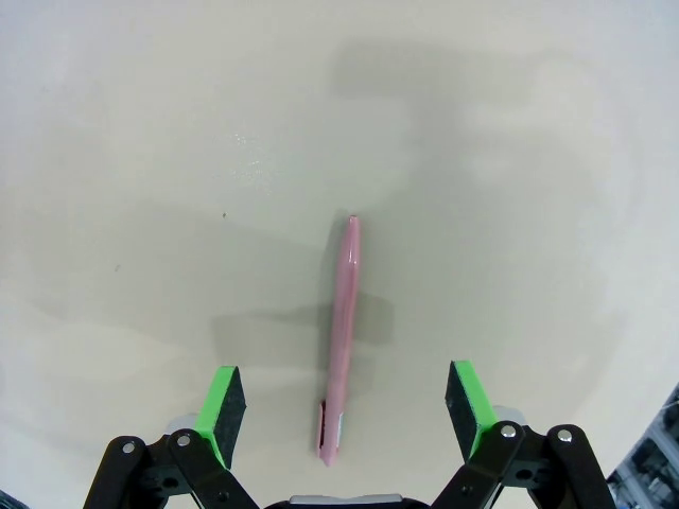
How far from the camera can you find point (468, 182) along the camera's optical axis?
5.87 inches

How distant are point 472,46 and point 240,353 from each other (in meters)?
0.17

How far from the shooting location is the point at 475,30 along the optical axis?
0.13 meters

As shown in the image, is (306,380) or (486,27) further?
(306,380)

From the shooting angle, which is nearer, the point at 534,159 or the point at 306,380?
the point at 534,159

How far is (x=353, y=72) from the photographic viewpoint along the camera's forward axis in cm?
13.3

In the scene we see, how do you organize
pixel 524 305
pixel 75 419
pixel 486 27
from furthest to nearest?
pixel 75 419 → pixel 524 305 → pixel 486 27

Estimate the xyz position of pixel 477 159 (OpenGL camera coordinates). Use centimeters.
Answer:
(5.6, 4.2, -14.6)

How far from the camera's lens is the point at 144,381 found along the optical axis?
7.22 inches

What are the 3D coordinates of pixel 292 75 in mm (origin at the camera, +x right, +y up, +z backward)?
(-18, 70, -132)

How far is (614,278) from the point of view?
6.60 inches

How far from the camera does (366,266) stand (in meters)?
0.16

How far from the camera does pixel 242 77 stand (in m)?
0.13

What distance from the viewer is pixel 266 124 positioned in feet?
0.46

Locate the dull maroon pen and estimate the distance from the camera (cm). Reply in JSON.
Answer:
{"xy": [342, 337], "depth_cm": 17.0}

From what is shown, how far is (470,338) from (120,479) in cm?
15.7

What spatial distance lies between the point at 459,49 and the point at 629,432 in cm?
29.3

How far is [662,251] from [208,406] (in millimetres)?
234
